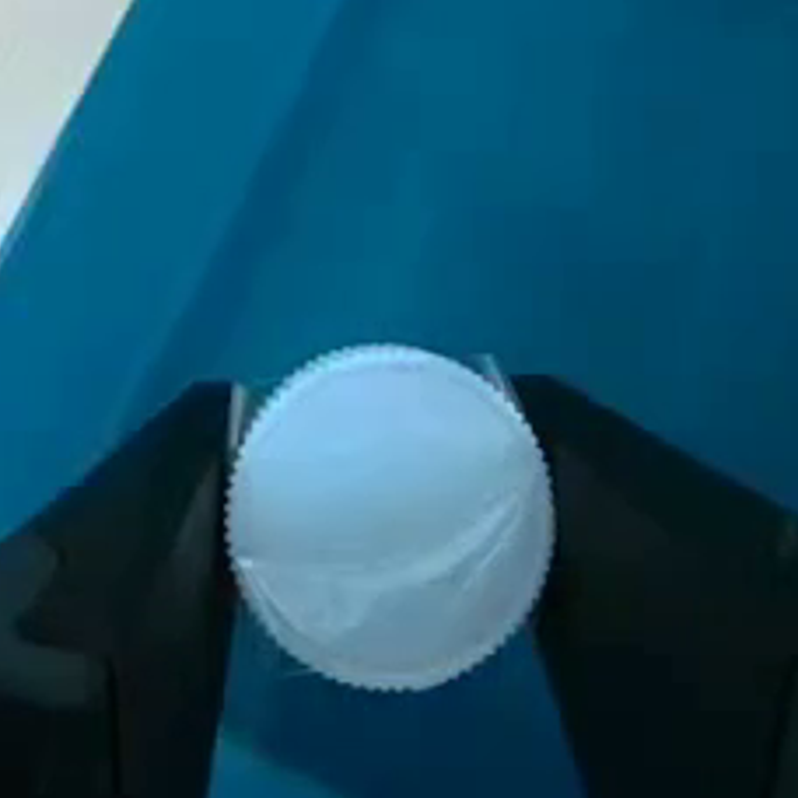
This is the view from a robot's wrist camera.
Operator: With columns numbered from the right edge, is the column shift that would bring the blue bin near (712, 47) to the centre positive or negative?
(A) negative
(B) positive
Robot: (B)
Operator: Which side edge, right or left, would the blue bin near (712, 47) leave the frame through if it took the longest horizontal path out?
(A) right
(B) left
Robot: (B)
